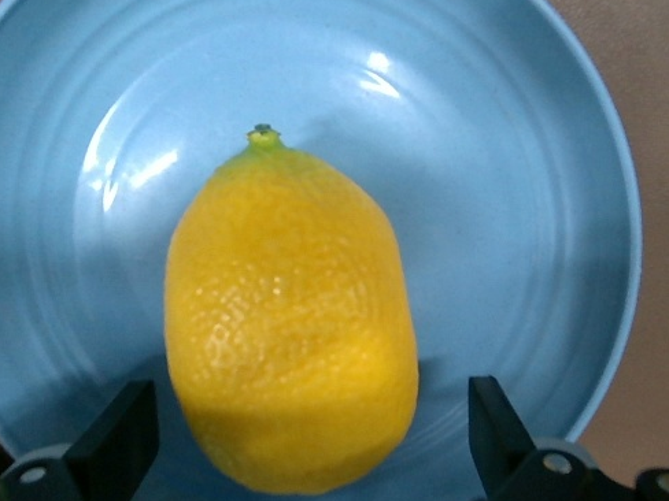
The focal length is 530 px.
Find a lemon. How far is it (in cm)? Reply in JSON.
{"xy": [292, 337], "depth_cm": 10.5}
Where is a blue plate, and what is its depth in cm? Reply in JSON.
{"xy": [325, 13], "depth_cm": 14.5}
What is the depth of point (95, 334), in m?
0.161
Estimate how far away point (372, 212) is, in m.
0.123
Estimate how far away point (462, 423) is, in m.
0.161
